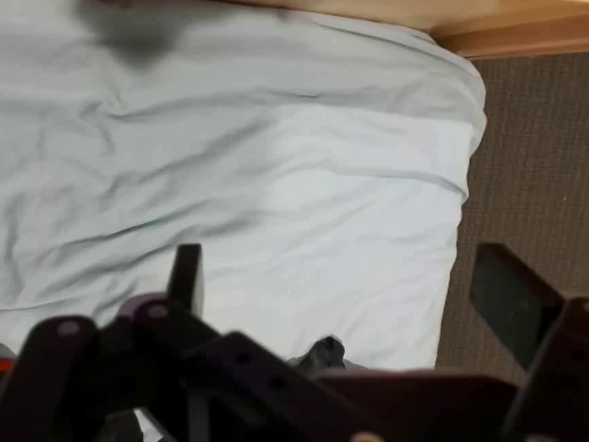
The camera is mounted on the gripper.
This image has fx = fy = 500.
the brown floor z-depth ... 1711 millimetres
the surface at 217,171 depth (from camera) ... 515 millimetres
